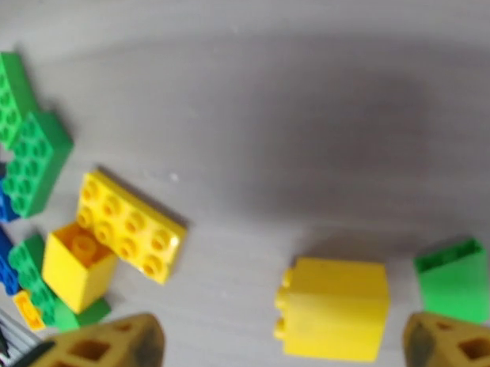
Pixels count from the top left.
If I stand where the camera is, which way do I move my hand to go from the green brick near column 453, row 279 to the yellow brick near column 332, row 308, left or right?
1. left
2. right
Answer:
1. left
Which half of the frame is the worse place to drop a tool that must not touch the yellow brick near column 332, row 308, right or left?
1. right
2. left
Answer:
1. right
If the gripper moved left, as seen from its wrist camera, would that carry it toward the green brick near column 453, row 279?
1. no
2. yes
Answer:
1. no
